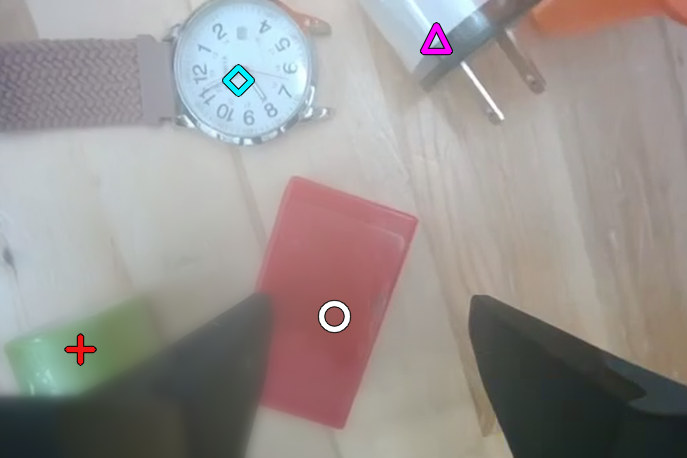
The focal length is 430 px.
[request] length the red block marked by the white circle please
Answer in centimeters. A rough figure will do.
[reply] Best guess, 6 cm.
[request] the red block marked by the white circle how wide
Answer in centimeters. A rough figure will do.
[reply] Probably around 3 cm.
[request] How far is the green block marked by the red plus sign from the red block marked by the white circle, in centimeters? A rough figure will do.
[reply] Straight line: 6 cm.
